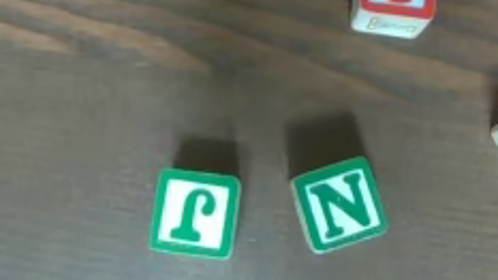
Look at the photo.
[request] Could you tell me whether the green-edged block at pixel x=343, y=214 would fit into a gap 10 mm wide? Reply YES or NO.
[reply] NO
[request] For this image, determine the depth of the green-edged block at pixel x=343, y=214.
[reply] 256 mm
